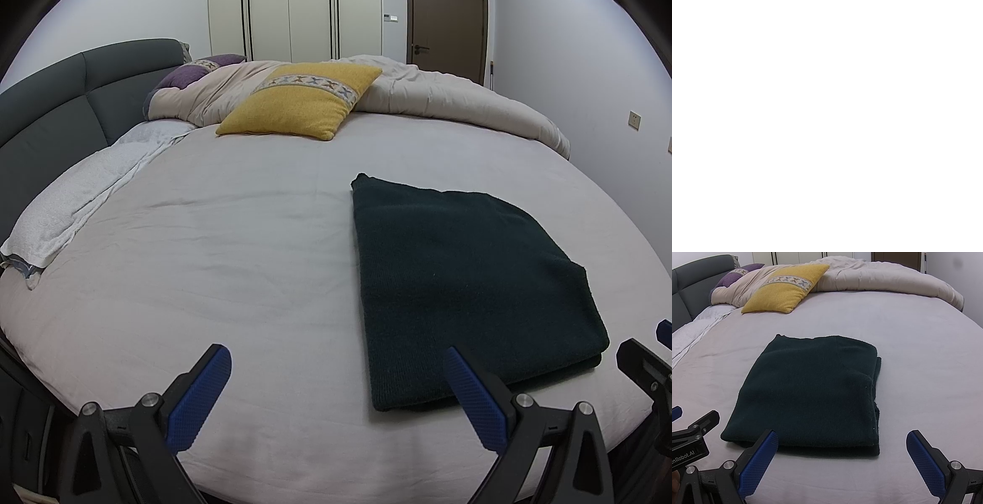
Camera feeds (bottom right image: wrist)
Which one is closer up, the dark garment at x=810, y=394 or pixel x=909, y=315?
dark garment at x=810, y=394
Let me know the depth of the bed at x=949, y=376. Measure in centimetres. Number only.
25.0
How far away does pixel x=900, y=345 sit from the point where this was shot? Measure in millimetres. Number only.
347
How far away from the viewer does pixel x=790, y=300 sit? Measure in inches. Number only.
25.4
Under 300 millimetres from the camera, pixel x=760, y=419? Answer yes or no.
Yes.
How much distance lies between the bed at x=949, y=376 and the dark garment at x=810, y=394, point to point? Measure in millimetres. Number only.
272
